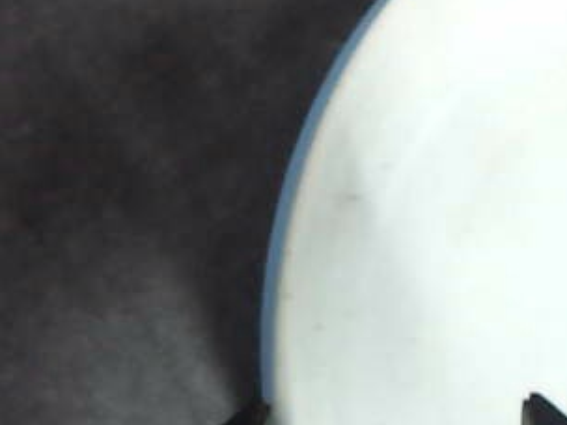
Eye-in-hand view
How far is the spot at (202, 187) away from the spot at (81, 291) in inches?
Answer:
around 1.2 inches
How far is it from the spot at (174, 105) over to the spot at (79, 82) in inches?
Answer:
around 0.7 inches
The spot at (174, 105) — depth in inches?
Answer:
around 6.9 inches
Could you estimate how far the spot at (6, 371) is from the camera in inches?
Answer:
around 6.5 inches
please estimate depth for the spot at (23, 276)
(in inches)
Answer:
around 6.5 inches
